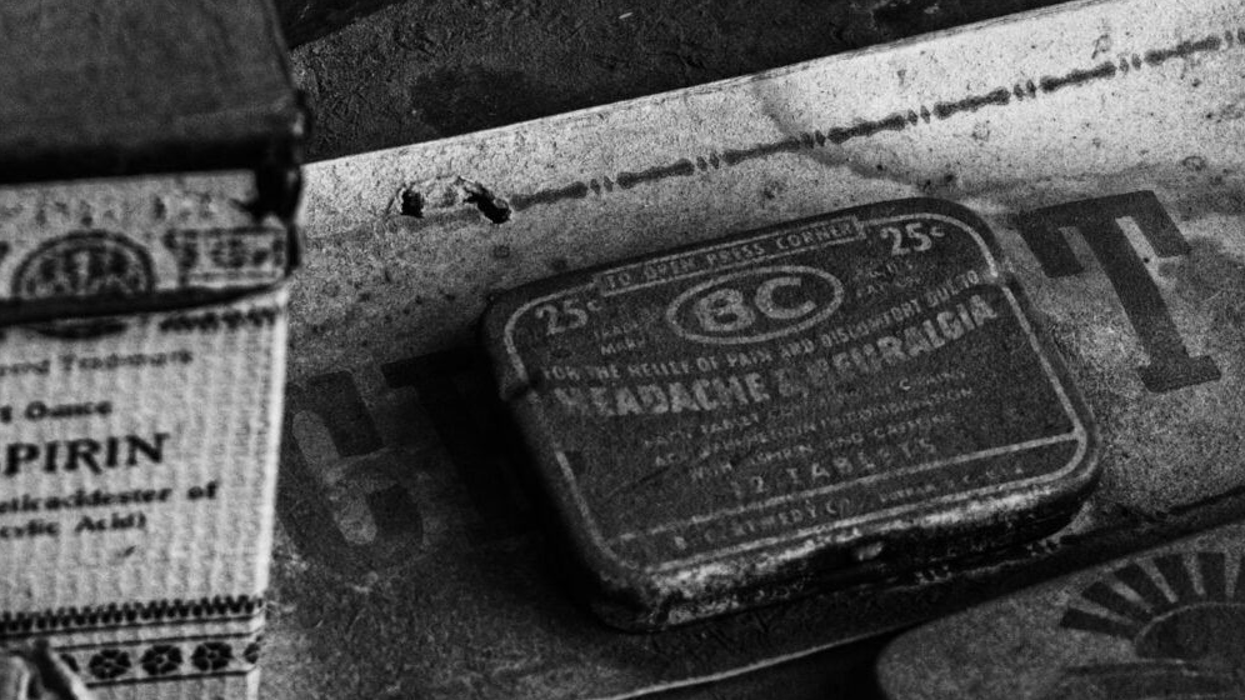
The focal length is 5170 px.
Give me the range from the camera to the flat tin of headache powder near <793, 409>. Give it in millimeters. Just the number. 448
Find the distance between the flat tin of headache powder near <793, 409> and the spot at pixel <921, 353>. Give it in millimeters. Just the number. 13
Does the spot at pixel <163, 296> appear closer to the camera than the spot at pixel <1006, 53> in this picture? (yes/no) yes
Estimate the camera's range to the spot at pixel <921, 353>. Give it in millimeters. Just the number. 453
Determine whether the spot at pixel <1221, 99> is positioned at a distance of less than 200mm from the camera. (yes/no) no
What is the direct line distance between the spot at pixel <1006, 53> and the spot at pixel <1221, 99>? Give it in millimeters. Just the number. 21
